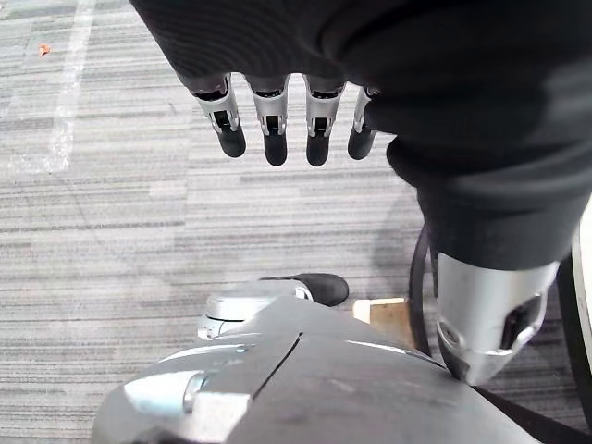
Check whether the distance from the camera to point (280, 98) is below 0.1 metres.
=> no
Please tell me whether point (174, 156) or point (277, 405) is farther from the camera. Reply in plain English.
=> For point (174, 156) versus point (277, 405), the deeper object is point (174, 156).
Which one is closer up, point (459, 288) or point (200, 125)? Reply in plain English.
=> Comparing how far point (459, 288) and point (200, 125) are from the camera, the nearer is point (459, 288).
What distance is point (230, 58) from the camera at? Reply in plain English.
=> The depth of point (230, 58) is 0.076 metres.
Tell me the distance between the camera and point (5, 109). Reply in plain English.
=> The camera depth at point (5, 109) is 0.606 metres.
